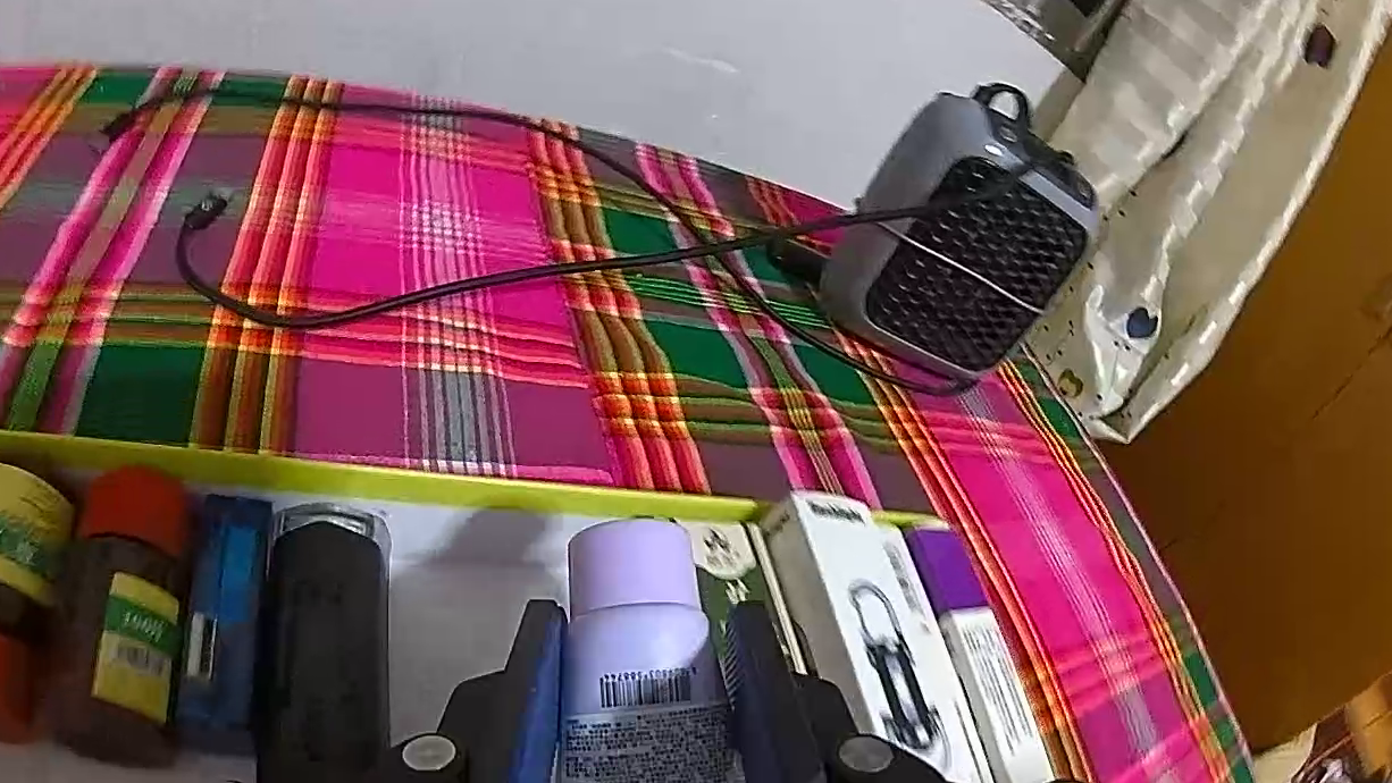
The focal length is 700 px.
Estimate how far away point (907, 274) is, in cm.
29.7
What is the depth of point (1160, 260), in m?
0.620
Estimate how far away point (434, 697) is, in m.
0.145
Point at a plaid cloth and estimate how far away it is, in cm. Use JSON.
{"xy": [656, 371], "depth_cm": 25.2}
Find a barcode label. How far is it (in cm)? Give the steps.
Pixel: (626, 689)
Edges: (598, 692), (692, 684)
Size in the image = sqrt((692 - 598)^2 + (692 - 684)^2) = 94 px
True size ≈ 1.5 cm
Depth = focal length * true size / size in the image = 700 * 1.5 / 94 = 11.2 cm
